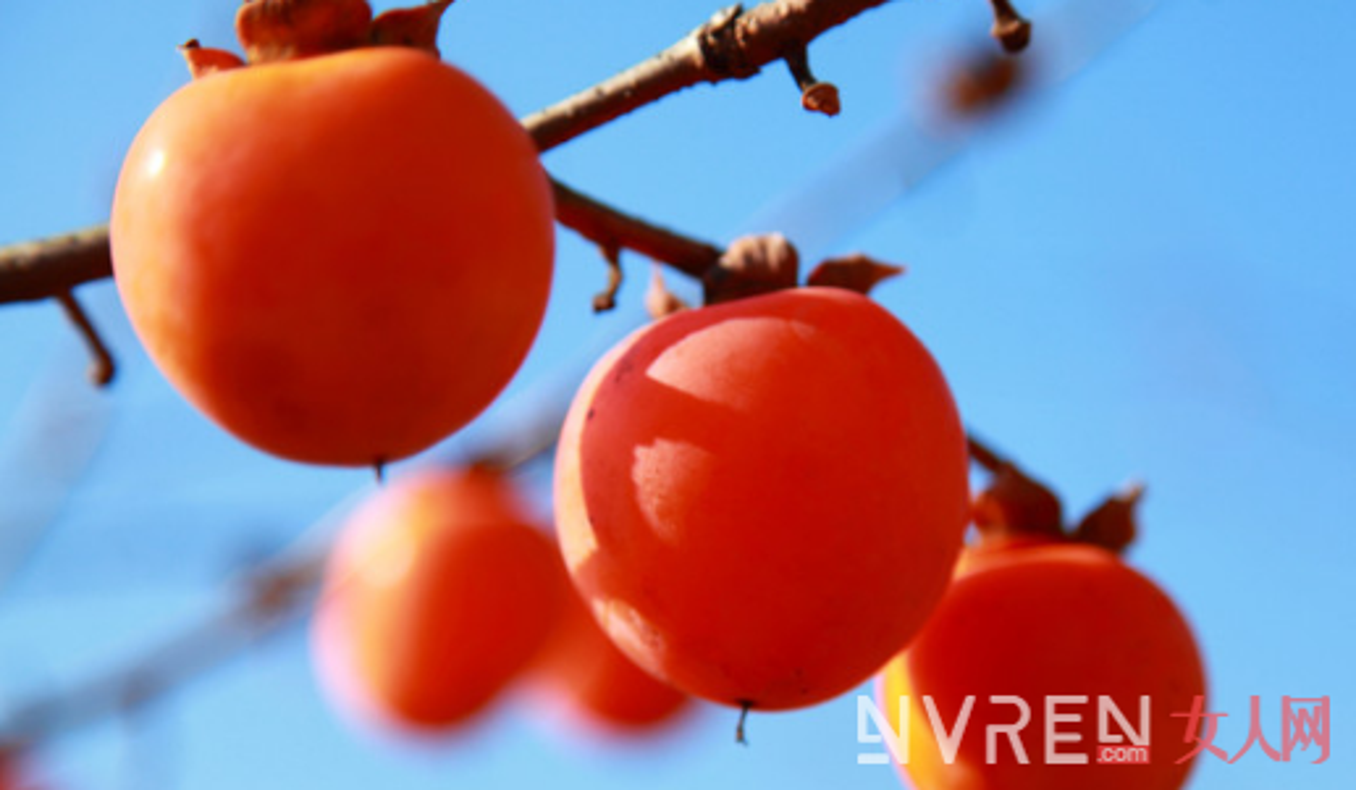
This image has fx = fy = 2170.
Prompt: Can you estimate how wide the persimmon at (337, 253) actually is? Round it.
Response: 6 centimeters.

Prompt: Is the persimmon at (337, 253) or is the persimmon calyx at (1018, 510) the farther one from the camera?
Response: The persimmon calyx.

